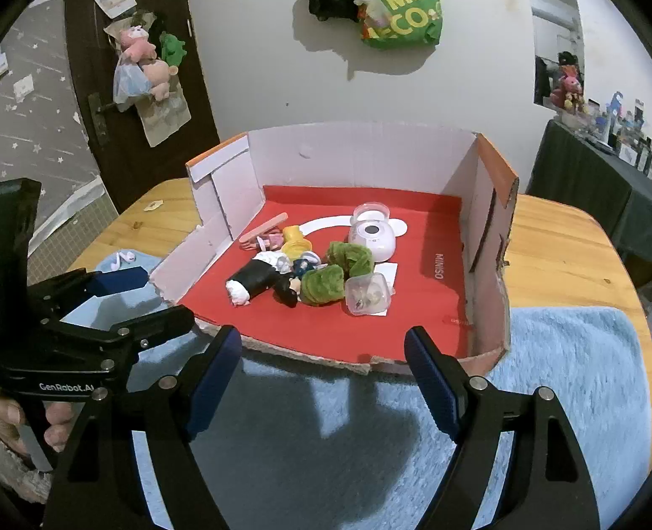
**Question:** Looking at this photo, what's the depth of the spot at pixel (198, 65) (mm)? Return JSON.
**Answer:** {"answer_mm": 1060}

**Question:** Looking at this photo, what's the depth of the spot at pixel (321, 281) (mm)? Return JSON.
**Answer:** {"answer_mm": 201}

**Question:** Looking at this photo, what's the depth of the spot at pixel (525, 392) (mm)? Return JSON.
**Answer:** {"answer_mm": 129}

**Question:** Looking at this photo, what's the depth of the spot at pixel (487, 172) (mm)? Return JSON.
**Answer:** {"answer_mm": 184}

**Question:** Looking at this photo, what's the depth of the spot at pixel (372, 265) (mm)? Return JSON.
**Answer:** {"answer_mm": 221}

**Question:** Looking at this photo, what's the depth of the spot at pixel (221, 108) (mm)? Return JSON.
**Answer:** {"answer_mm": 1283}

